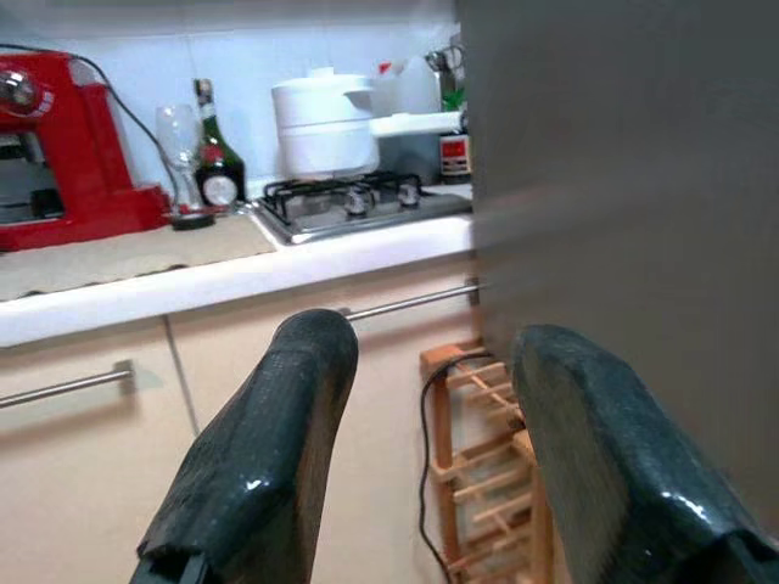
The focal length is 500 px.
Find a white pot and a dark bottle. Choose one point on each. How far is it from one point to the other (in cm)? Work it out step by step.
White pot: pixel (329, 128), depth ≈ 82.6 cm
Dark bottle: pixel (220, 175), depth ≈ 91.1 cm
Offset in the image plane ≈ 21.9 cm
Depth offset = 91.1 − 82.6 = 8.5 cm
Total distance = √(offset in the image plane² + depth offset²) = √(21.9² + 8.5²) = 23.5 cm
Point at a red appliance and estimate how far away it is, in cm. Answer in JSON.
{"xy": [55, 106], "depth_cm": 73.0}
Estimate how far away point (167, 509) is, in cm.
5.8
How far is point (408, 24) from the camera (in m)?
1.054
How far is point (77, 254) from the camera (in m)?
0.662
